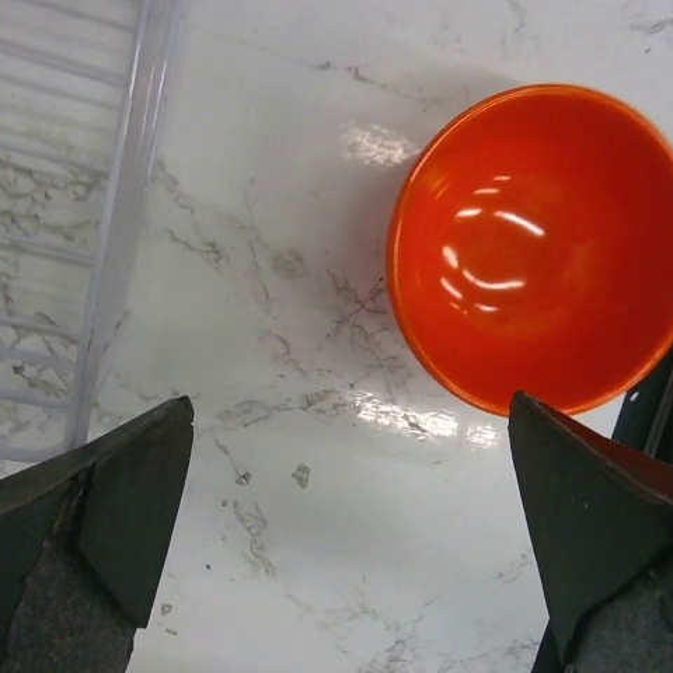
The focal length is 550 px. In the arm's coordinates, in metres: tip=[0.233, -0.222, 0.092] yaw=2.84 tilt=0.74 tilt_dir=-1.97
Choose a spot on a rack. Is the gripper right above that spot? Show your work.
Rack: pixel (31, 98)
Going straight down, the gripper lands at: (334, 351)
Offset right in the image ≈ -0.115 m
Offset up in the image ≈ 0.100 m
Image right, in the arm's axes = (cos(yaw), sin(yaw)) = (cos(2.84), sin(2.84)) = (-0.955, 0.297)
Image up, in the arm's axes = (-sin(yaw), cos(yaw)) = (-0.297, -0.955)
Move = offset right × image right + offset up × image up = -0.115 × (-0.955, 0.297) + 0.100 × (-0.297, -0.955) = (0.080, -0.130) m
Goal = tip + move = (0.233, -0.222) + (0.080, -0.130) = (0.313, -0.352) m
Distance to move = √(0.080² + (-0.130)²) = 0.153 m
Lined up (within 0.02 m)? 0.153 ≥ 0.02, so no
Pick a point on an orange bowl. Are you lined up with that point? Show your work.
Orange bowl: pixel (546, 237)
Going straight down, the gripper lands at: (334, 351)
Offset right in the image ≈ 0.084 m
Offset up in the image ≈ 0.048 m
Image right, in the arm's axes = (cos(yaw), sin(yaw)) = (cos(2.84), sin(2.84)) = (-0.955, 0.297)
Image up, in the arm's axes = (-sin(yaw), cos(yaw)) = (-0.297, -0.955)
Move = offset right × image right + offset up × image up = 0.084 × (-0.955, 0.297) + 0.048 × (-0.297, -0.955) = (-0.094, -0.021) m
Goal = tip + move = (0.233, -0.222) + (-0.094, -0.021) = (0.139, -0.243) m
Distance to move = √((-0.094)² + (-0.021)²) = 0.096 m
Lined up (within 0.02 m)? 0.096 ≥ 0.02, so no
